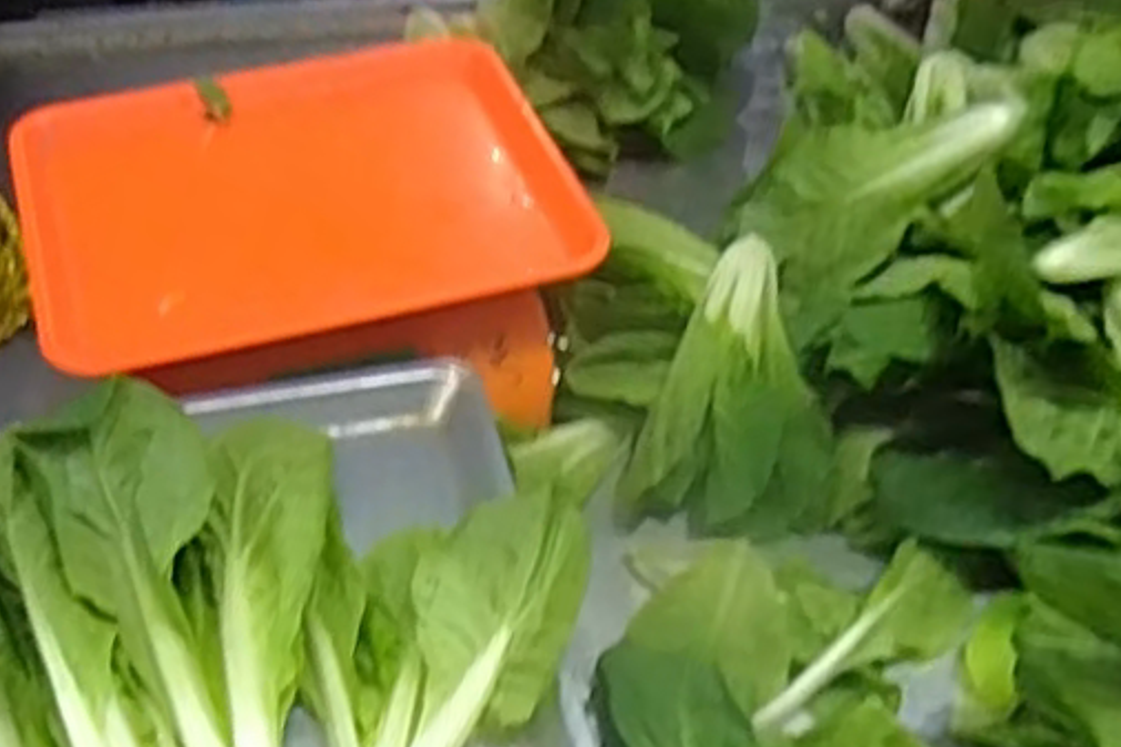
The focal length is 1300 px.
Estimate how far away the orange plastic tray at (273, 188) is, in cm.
73.6
